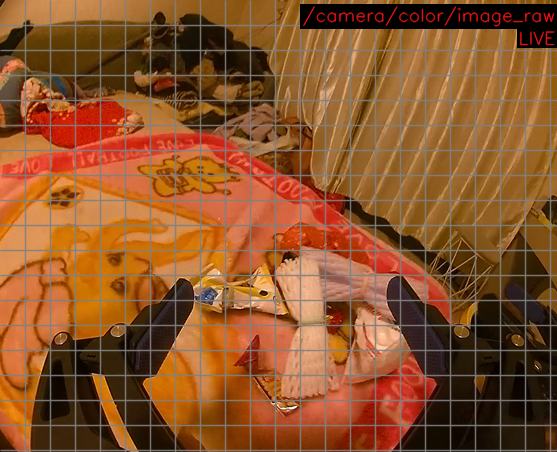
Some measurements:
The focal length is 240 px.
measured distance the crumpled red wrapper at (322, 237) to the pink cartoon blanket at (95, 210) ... 0.361 m
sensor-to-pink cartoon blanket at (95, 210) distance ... 0.300 m
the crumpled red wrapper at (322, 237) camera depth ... 0.322 m
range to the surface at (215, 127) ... 1.495 m
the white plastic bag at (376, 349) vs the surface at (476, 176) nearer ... The white plastic bag at (376, 349)
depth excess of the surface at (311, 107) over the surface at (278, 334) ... 1.269 m
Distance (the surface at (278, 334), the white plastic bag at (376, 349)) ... 0.100 m
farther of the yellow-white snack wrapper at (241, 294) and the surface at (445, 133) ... The surface at (445, 133)
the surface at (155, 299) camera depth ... 0.225 m
